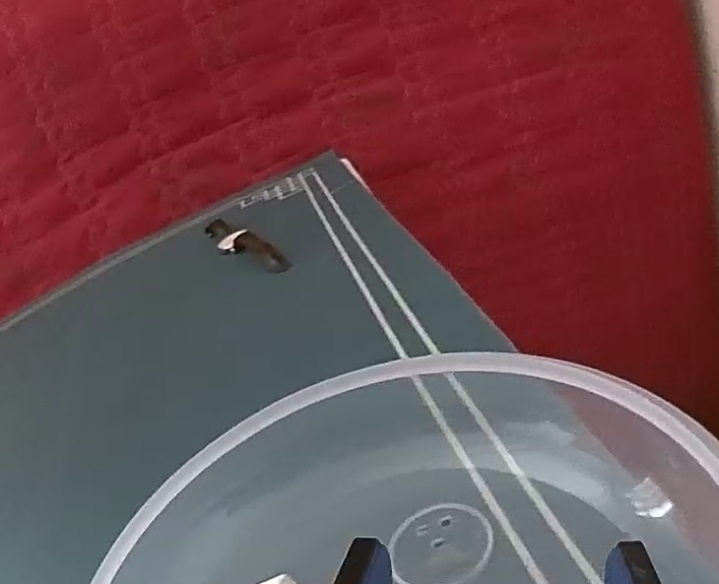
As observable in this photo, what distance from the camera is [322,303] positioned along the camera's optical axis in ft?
1.294

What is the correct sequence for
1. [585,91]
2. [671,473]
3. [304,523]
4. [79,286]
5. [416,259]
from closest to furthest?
[671,473] < [304,523] < [416,259] < [79,286] < [585,91]

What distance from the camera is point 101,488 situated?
31.2 cm

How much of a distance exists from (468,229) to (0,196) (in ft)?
1.914

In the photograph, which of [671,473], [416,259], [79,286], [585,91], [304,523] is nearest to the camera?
[671,473]

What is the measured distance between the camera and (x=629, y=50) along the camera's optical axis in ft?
2.364

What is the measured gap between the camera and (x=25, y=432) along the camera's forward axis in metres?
0.408

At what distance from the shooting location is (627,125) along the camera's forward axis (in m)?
0.759

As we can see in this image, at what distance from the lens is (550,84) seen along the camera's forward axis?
725 millimetres

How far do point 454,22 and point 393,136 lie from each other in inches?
6.03

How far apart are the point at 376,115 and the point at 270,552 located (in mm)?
571

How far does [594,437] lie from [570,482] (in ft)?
0.061

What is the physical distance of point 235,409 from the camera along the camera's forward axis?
32.7 centimetres

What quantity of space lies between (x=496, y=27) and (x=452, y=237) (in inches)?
10.48

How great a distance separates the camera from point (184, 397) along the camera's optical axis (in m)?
0.359

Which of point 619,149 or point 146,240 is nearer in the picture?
point 146,240

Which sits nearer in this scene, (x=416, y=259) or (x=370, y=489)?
(x=370, y=489)

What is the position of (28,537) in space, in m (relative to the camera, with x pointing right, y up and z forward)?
(-0.193, -0.125, 0.298)

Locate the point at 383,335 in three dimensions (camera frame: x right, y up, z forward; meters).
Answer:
(0.013, -0.023, 0.336)

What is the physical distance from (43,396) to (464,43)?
0.571 m

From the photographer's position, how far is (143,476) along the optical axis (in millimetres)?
305

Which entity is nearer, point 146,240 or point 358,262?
point 358,262

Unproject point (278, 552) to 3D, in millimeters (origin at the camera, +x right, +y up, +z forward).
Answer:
(-34, -97, 225)
